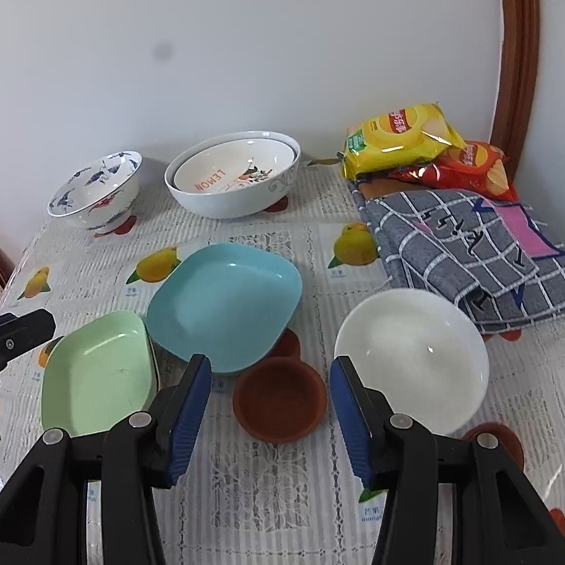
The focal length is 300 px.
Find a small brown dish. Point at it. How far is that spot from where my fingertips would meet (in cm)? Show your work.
Where the fingertips would meet: at (273, 369), depth ~ 12.9 cm
Small brown dish: at (279, 400), depth ~ 23.1 cm
Forward = object depth - fingertip depth = 23.1 - 12.9 = 10.2 cm
Right of the fingertips ~ 0.6 cm
Down from the fingertips ~ 5.5 cm
Total distance = sqrt(forward**2 + right**2 + down**2) = sqrt(10.2**2 + 0.6**2 + 5.5**2) = 11.6 cm
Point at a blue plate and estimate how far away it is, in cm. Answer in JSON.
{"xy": [230, 300], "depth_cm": 31.8}
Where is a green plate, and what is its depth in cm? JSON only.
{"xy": [98, 378], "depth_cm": 27.0}
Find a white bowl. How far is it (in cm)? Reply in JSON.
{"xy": [411, 347], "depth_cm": 23.3}
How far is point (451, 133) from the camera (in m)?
0.320
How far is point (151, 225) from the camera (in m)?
0.436
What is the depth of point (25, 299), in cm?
37.5
